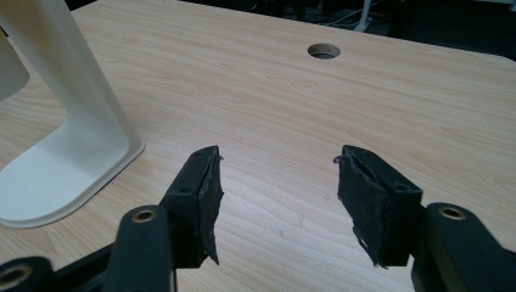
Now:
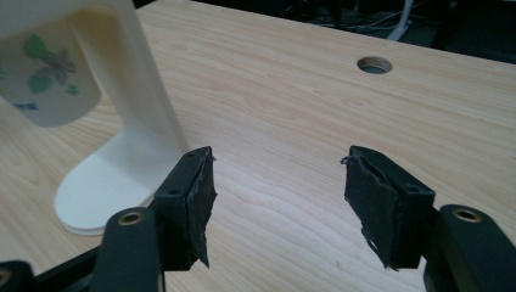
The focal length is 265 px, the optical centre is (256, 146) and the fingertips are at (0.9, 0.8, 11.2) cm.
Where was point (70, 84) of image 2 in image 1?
out of view
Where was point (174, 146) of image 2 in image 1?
[121, 134]
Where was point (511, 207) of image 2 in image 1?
[439, 170]
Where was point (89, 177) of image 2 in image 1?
[29, 169]
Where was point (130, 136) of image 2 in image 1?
[75, 126]
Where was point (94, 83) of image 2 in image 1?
[20, 63]
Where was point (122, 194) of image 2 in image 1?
[65, 184]
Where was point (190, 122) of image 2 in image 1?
[141, 111]
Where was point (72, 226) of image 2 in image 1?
[6, 220]
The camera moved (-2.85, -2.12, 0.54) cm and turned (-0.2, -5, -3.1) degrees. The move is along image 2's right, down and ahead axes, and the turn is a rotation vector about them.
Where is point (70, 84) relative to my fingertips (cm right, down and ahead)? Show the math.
Match in image 1: out of view, so can't triangulate
Depth ≈ 17.9 cm
Right of the camera ≈ -12.8 cm
Down from the camera ≈ -4.3 cm
Offset = (right, down, depth) - fingertips = (-12.8, -4.3, 17.9) - (0.9, 0.8, 11.2) = (-13.7, -5.1, 6.7) cm
Is that point where the fingertips would close? no
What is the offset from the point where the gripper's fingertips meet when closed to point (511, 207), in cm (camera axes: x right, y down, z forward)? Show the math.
Match in image 1: (439, 170)
Lens distortion: small
Without the rotation = (439, 170) rotated by (0.2, 5, 3.1) degrees = (474, 182)
Shift in x = 474 - 511 = -37 px
Pixels from centre = 474 - 256 = 218 px
Depth = (focal length × move right - pixels from centre × move ahead) / shift = (265 × (-2.85) - 218 × 0.54) / (-37) = (-755.25 - 117.72) / (-37) = -872.97 / (-37) = 23.6 cm
Right of the camera ≈ 22.9 cm
Down from the camera ≈ 5.4 cm
Offset = (right, down, depth) - fingertips = (22.9, 5.4, 23.6) - (0.9, 0.8, 11.2) = (22.0, 4.6, 12.4) cm
Is that point where the fingertips would close? no
